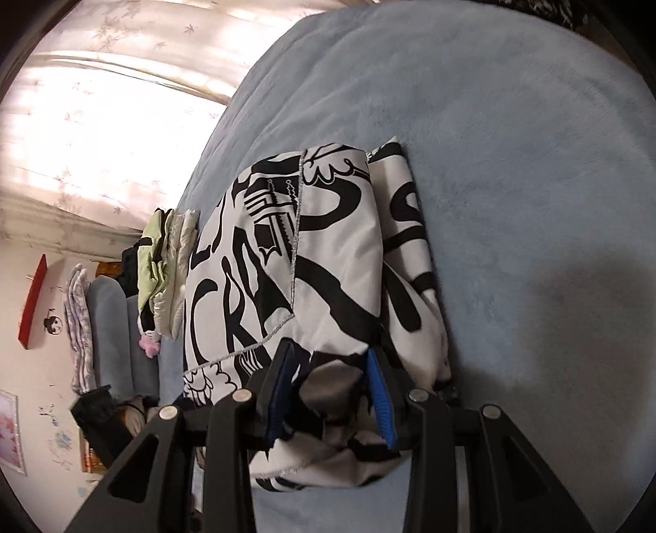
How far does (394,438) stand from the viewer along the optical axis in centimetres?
6.6

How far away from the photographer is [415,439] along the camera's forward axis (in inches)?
2.53

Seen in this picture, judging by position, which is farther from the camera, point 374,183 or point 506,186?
point 374,183

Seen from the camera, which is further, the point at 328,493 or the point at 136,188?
the point at 136,188

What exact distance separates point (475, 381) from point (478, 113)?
0.551ft

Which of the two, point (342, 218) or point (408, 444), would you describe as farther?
point (342, 218)

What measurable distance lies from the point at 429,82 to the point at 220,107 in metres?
1.204

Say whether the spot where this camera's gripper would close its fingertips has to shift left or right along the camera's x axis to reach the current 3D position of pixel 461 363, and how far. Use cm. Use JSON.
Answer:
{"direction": "right", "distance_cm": 6.6}

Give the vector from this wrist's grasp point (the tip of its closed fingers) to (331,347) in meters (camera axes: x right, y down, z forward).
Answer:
(0.000, -0.006, -0.012)

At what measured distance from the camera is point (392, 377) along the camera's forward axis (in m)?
0.091

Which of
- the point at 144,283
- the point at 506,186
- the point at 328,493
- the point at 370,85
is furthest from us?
the point at 144,283

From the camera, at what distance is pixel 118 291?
0.922 m

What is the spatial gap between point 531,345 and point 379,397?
0.247ft

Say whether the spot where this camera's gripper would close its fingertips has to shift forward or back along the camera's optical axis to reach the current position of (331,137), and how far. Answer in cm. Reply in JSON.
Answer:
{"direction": "forward", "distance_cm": 11.7}

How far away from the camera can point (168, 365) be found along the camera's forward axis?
730 mm

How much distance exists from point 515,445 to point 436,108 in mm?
209

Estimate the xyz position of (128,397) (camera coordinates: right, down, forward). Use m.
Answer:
(-0.884, 0.503, 0.756)

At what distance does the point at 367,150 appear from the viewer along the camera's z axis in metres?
0.196

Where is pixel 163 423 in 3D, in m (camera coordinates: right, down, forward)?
(-0.053, 0.045, 0.059)

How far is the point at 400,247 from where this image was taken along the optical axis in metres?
0.141

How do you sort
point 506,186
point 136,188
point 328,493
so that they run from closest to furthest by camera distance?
point 506,186
point 328,493
point 136,188

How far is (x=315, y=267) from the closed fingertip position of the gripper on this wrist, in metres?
0.047

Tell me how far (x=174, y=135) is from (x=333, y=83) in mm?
1139

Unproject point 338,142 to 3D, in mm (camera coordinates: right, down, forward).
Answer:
(9, -145, 231)

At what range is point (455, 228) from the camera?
5.02 inches

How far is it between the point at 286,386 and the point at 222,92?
1.328 meters

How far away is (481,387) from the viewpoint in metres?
0.099
